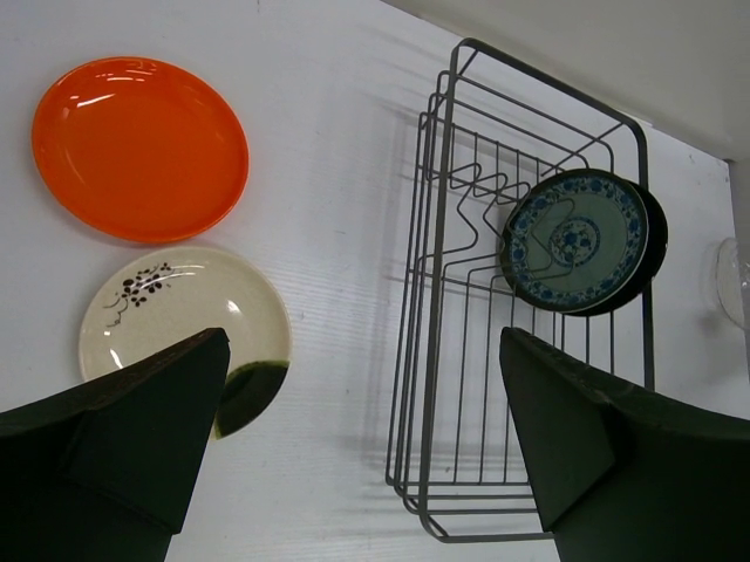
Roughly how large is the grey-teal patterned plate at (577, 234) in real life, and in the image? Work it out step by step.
Real span ≈ 14.9 cm
Opposite edges: (526, 300), (625, 180)
Span in the image = √((625 - 526)² + (300 - 180)²) = 156 px
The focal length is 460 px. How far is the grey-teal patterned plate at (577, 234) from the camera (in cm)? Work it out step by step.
Depth = focal length × real span / span in the image = 460 × 14.9 / 156 = 43.9 cm
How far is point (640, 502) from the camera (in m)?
0.071
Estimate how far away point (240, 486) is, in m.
0.363
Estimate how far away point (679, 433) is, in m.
0.062
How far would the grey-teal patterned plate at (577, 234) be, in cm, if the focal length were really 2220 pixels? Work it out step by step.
Depth = focal length × real span / span in the image = 2220 × 14.9 / 156 = 212.0 cm
